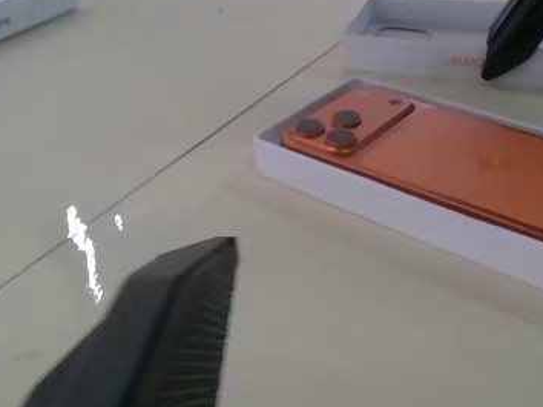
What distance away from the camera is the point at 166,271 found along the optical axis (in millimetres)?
85

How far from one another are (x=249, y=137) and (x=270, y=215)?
8.0cm

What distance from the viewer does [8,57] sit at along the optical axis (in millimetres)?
498

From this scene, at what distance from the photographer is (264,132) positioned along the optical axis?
314 millimetres

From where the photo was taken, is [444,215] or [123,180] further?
[123,180]

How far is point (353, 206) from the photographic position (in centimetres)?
28.1

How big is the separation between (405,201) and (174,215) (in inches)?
4.36

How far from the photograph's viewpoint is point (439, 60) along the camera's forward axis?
0.397 metres

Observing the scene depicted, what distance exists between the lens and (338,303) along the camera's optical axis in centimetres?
23.5

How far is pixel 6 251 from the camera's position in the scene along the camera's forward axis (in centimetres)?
28.8

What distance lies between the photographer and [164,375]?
0.070 meters

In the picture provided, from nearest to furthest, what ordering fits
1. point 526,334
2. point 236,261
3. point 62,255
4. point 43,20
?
point 236,261
point 526,334
point 62,255
point 43,20

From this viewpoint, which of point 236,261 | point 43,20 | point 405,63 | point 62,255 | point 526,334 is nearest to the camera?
point 236,261

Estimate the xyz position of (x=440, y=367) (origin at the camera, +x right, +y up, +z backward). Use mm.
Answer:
(58, -56, -201)

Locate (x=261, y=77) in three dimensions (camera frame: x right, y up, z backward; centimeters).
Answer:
(-0.6, 8.7, -42.3)

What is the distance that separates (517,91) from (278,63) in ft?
0.553

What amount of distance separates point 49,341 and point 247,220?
9.7 cm

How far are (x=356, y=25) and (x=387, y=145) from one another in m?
0.188

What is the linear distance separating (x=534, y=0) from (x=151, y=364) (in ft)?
1.147

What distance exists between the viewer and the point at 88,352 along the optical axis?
7.1 centimetres

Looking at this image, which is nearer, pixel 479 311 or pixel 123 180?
pixel 479 311

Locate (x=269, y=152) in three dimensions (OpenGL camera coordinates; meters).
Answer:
(0.000, 0.025, -0.305)
